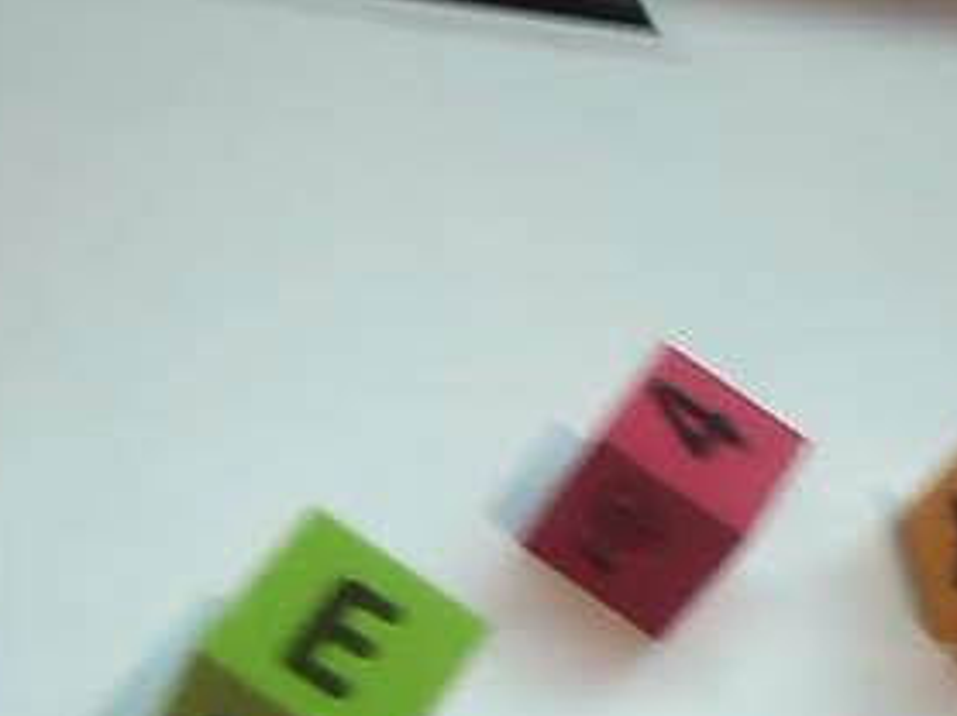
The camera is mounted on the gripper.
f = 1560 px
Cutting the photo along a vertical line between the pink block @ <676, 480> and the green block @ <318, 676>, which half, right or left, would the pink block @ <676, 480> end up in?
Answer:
right
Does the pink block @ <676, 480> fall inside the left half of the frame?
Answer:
no
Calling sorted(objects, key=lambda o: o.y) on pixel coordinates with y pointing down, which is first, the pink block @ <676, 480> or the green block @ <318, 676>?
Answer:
the pink block
